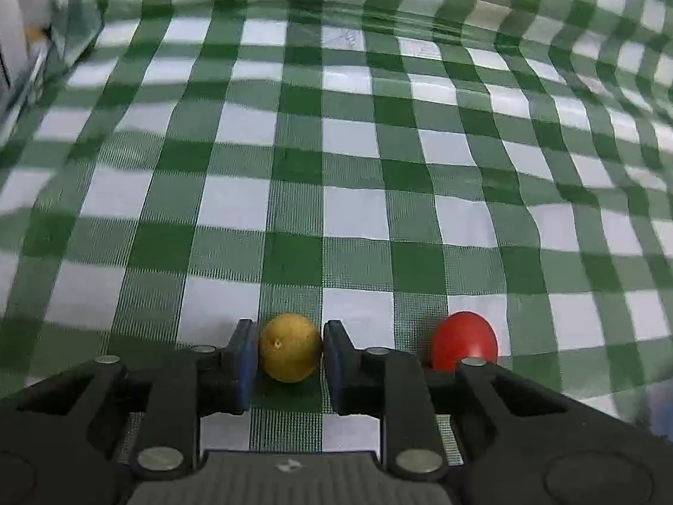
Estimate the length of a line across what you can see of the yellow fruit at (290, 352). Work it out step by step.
Physical size ~ 2.4 cm
Edges: (290, 313), (290, 382)
Size in the image = 382 - 313 = 69 px
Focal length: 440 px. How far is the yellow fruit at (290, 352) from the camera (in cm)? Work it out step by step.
Depth = focal length * physical size / size in the image = 440 * 2.4 / 69 = 15.3 cm
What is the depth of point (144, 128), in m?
0.245
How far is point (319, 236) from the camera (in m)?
0.213
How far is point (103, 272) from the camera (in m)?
0.188
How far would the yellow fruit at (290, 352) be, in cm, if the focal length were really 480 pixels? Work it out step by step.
Depth = focal length * physical size / size in the image = 480 * 2.4 / 69 = 16.7 cm
